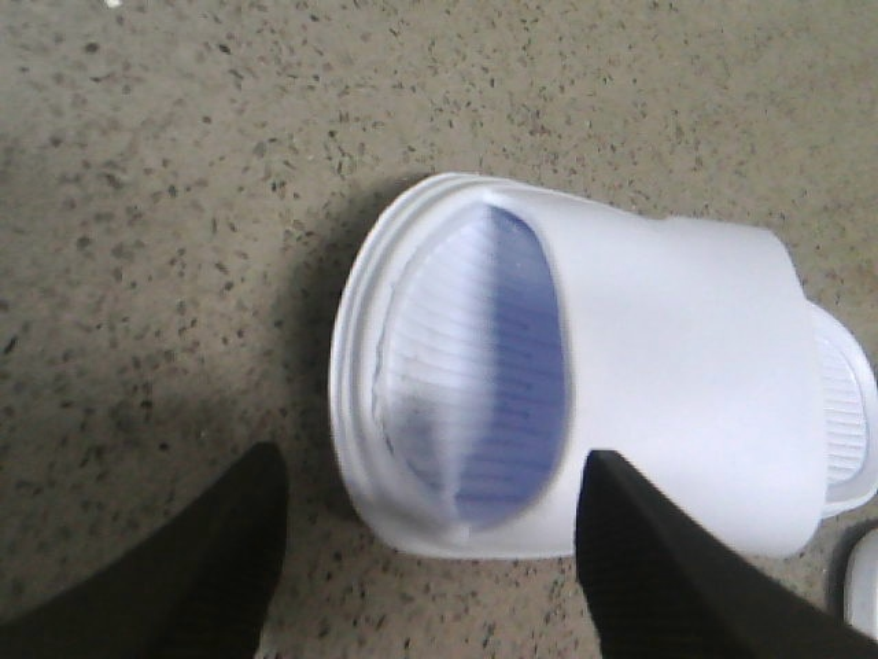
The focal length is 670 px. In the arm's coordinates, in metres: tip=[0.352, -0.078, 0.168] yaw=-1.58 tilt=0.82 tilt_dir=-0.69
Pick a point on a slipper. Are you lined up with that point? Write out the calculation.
Slipper: pixel (526, 328)
Going straight down, the gripper lands at: (370, 490)
Gap right in the picture ~ 0.041 m
Gap up in the picture ~ 0.038 m
Picture right, in the arm's axes = (cos(yaw), sin(yaw)) = (cos(-1.58), sin(-1.58)) = (-0.009, -1.000)
Picture up, in the arm's axes = (-sin(yaw), cos(yaw)) = (1.000, -0.009)
Move = gap right * picture right + gap up * picture up = 0.041 * (-0.009, -1.000) + 0.038 * (1.000, -0.009) = (0.038, -0.041) m
Goal = tip + move = (0.352, -0.078) + (0.038, -0.041) = (0.390, -0.119) m
Distance to move = sqrt(0.038**2 + (-0.041)**2) = 0.056 m
Lined up (within 0.02 m)? 0.056 >= 0.02, so no
